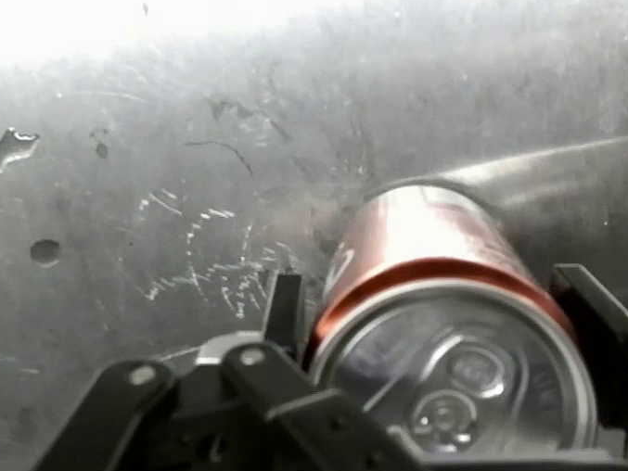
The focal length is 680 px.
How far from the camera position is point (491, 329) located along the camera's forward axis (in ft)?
0.43

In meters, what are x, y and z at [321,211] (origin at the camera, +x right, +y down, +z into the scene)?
(0.002, -0.008, 0.221)

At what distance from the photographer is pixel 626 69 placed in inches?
7.85

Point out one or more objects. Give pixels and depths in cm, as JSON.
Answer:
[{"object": "can", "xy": [459, 370], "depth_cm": 13.2}]

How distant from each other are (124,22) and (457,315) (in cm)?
15.1

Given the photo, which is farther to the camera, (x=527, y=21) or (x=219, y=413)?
(x=527, y=21)

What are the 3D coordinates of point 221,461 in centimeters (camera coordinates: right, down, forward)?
(-1.6, 4.0, 11.8)

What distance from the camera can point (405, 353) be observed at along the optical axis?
132mm

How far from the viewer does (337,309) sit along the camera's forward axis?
135mm

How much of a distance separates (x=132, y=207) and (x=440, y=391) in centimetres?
13.5

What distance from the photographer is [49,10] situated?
219 mm

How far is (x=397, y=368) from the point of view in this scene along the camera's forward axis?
0.13 m

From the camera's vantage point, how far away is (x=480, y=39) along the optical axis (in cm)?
20.6

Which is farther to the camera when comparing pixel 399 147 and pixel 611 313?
pixel 399 147

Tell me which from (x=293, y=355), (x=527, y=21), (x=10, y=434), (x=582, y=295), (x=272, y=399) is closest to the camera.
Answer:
(x=272, y=399)

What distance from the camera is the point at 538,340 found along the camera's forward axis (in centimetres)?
13.0

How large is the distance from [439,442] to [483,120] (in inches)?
4.37

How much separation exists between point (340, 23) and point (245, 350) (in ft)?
0.42
